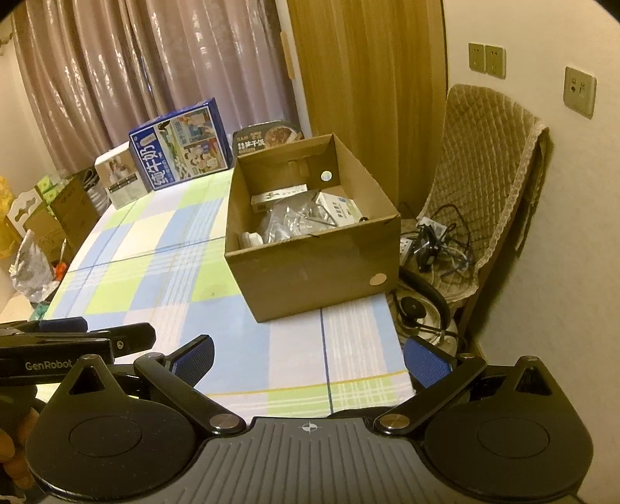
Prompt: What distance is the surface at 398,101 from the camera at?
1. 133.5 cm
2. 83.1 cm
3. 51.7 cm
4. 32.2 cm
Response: 2. 83.1 cm

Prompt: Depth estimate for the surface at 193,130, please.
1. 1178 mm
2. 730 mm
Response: 2. 730 mm

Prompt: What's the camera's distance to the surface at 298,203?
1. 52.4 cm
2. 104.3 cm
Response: 1. 52.4 cm

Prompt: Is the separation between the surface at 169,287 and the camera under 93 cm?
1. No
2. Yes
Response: 2. Yes

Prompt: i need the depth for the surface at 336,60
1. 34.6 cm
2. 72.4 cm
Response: 2. 72.4 cm

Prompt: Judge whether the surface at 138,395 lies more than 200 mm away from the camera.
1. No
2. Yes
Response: 1. No

